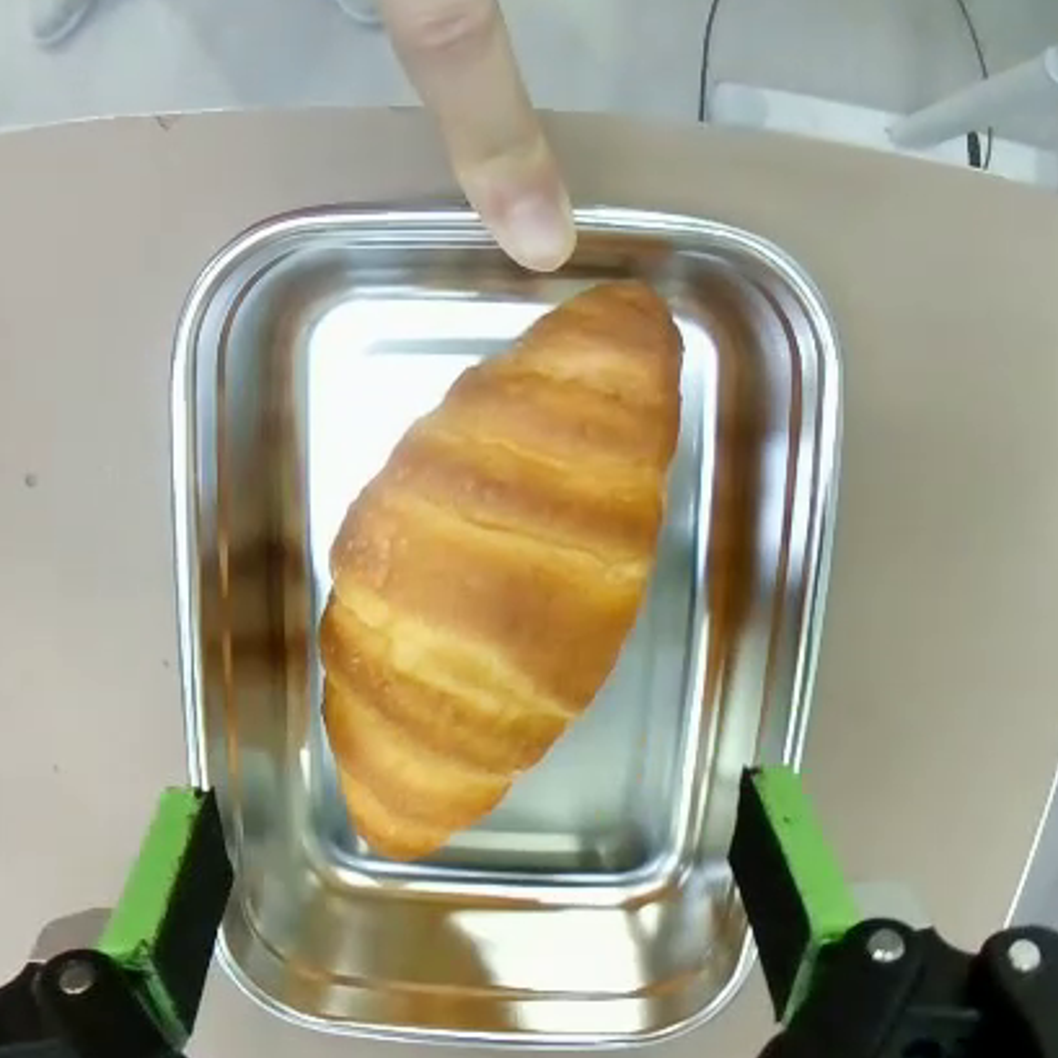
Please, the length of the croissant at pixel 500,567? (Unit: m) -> around 0.125 meters
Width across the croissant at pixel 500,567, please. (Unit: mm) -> around 63 millimeters
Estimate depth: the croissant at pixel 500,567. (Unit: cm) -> around 18.4 centimeters
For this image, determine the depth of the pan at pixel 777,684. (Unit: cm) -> around 18.5 centimeters
